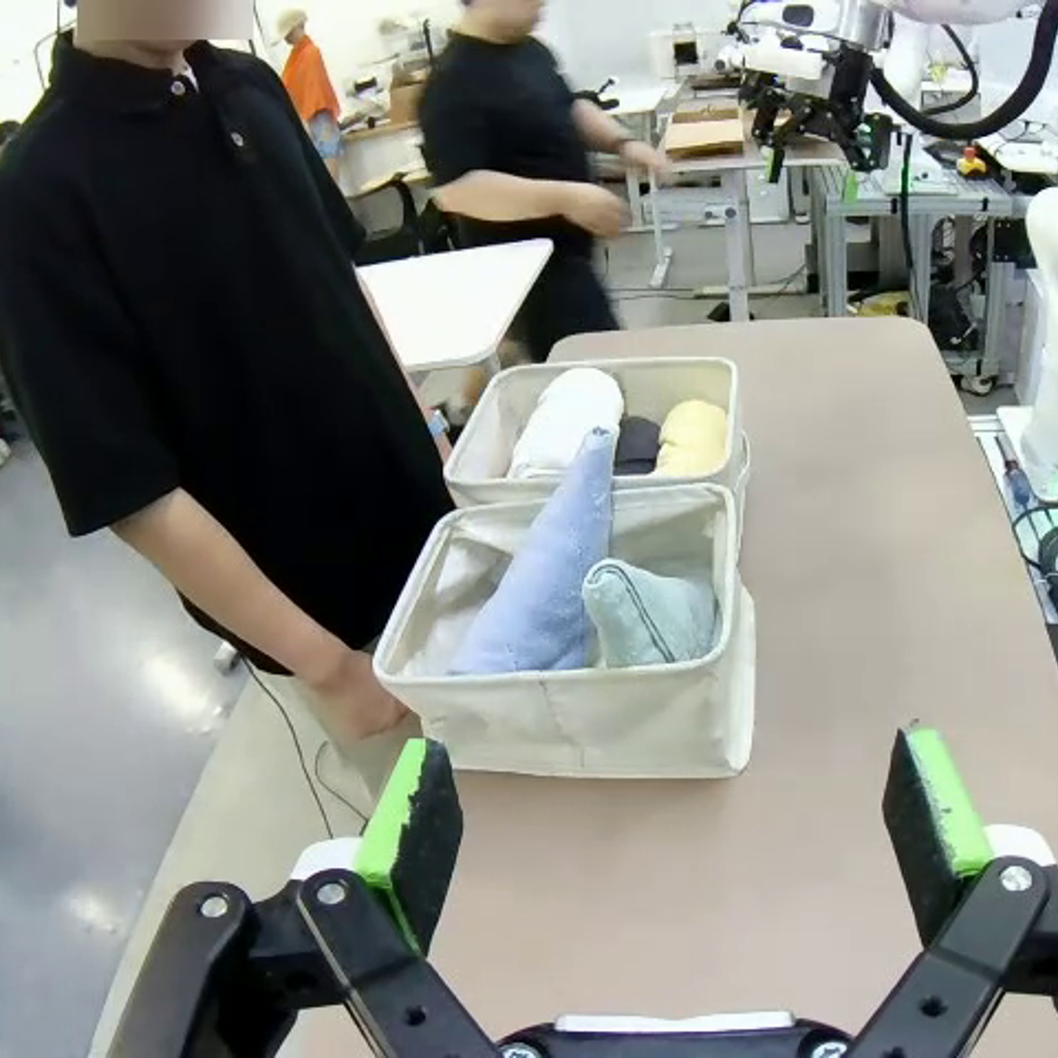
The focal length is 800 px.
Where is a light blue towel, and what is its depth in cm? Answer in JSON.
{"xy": [651, 618], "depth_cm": 54.8}
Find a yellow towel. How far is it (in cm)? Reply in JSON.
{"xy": [695, 428], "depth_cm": 84.5}
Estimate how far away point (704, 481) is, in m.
0.706
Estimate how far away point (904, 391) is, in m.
1.028
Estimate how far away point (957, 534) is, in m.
0.804
